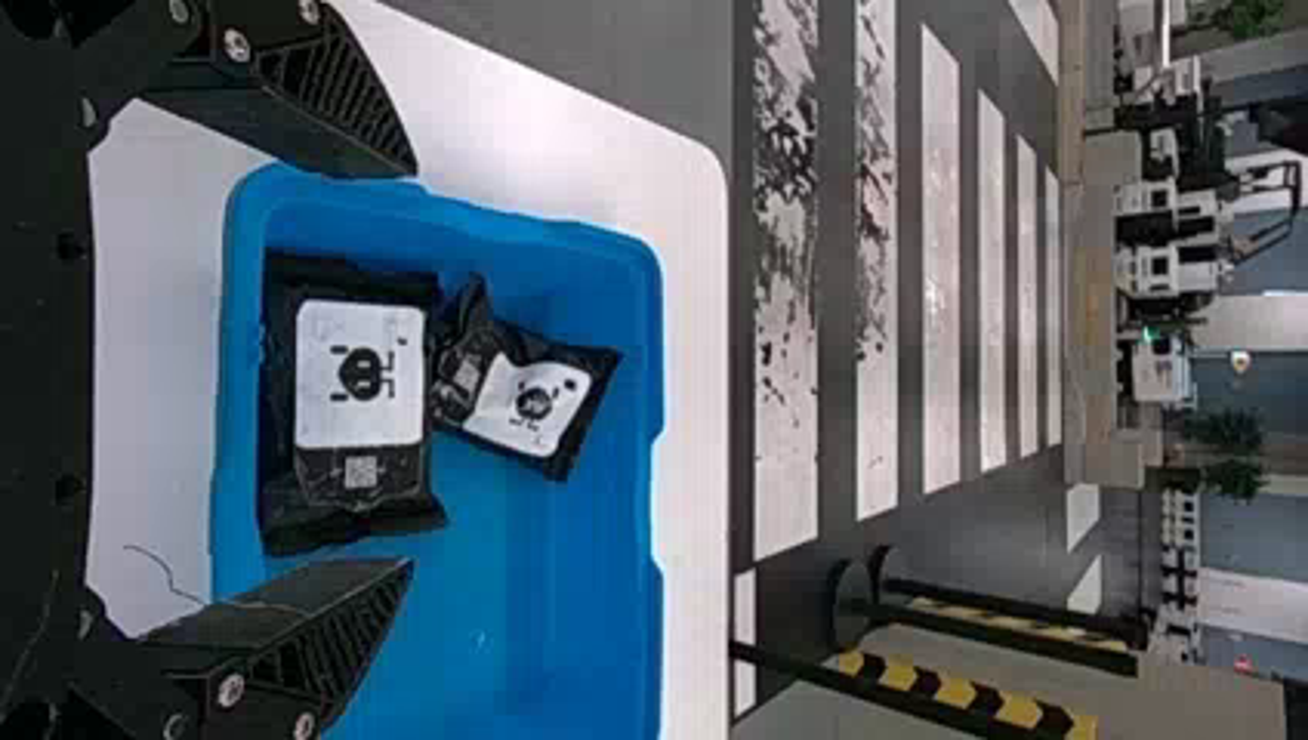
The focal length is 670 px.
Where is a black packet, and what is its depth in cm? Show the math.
Location: (519, 386)
Edge pixels: (481, 442), (534, 335)
Apparent size = √((534 - 481)² + (442 - 335)²) = 119 px
True size ≈ 7.0 cm
Distance from the camera = focal length × true size / apparent size = 670 × 7.0 / 119 = 39.4 cm
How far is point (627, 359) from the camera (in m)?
0.408
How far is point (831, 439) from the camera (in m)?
2.380
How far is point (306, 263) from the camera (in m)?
0.311
